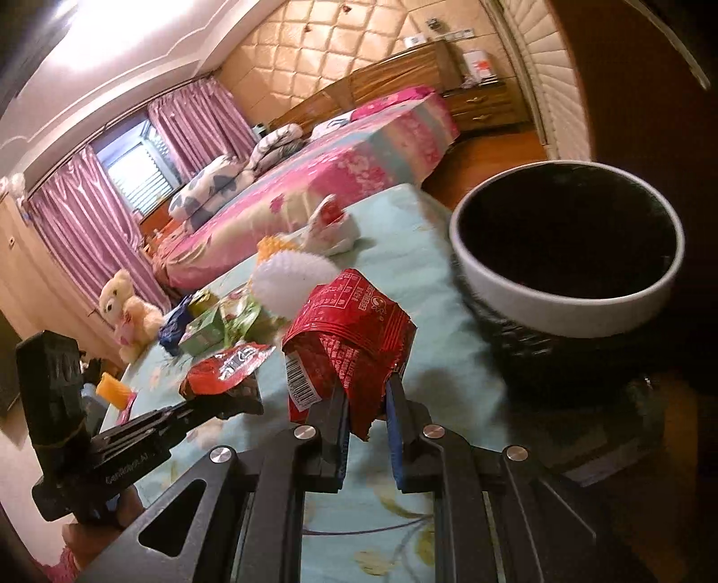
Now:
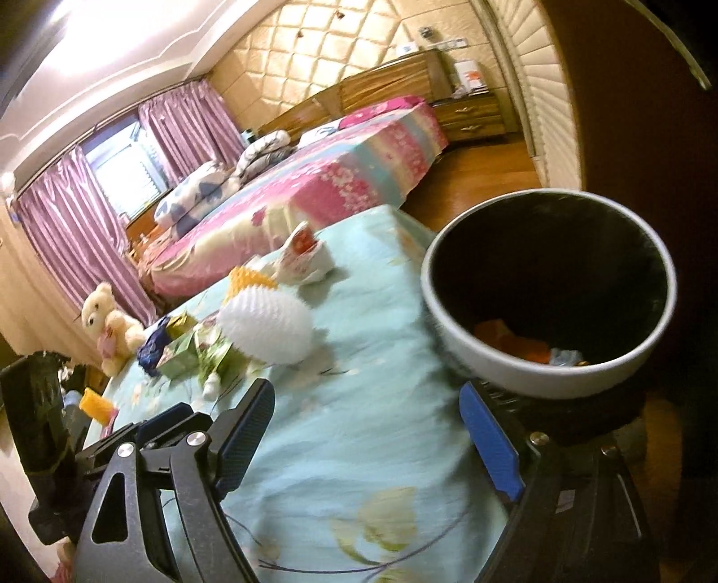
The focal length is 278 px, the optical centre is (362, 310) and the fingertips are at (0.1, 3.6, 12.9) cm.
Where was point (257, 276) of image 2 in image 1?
[286, 244]
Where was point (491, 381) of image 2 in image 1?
[520, 323]
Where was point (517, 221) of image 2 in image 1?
[535, 190]
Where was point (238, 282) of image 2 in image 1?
[267, 250]
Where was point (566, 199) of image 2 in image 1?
[580, 169]
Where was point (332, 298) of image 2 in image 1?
[361, 264]
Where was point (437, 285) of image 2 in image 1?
[465, 242]
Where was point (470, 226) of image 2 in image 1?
[492, 193]
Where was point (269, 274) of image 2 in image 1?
[297, 243]
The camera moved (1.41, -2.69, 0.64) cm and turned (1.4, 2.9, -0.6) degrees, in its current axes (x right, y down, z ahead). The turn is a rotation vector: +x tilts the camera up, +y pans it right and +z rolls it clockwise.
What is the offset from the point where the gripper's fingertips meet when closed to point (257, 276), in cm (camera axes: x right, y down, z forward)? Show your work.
Same point in image 1: (286, 244)
Lens distortion: small
Corrected for the turn = (286, 244) rotated by (-1.4, -2.9, 0.6) degrees = (272, 249)
Shift in y = 249 - 276 = -27 px
Pixels from centre = 249 - 310 = -61 px
Depth = (focal length · move down - pixels from centre · move ahead) / shift = (278 · (-2.69) - (-61) · 0.64) / (-27) = (-747.82 - (-39.04)) / (-27) = -708.78 / (-27) = 26.3 cm
Right of the camera ≈ -10.5 cm
Down from the camera ≈ -3.4 cm
Offset = (right, down, depth) - fingertips = (-10.5, -3.4, 26.3) - (0.1, 3.6, 12.9) = (-10.6, -7.0, 13.4) cm
Would closing now pinch that exact spot? no
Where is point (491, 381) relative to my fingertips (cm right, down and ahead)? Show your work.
Same point in image 1: (520, 323)
Lens distortion: too large to triangulate
Estimated depth ≈ 13.3 cm
Right of the camera ≈ 6.8 cm
Down from the camera ≈ 3.8 cm
Offset = (right, down, depth) - fingertips = (6.8, 3.8, 13.3) - (0.1, 3.6, 12.9) = (6.7, 0.2, 0.4) cm
Would closing now pinch that exact spot? no
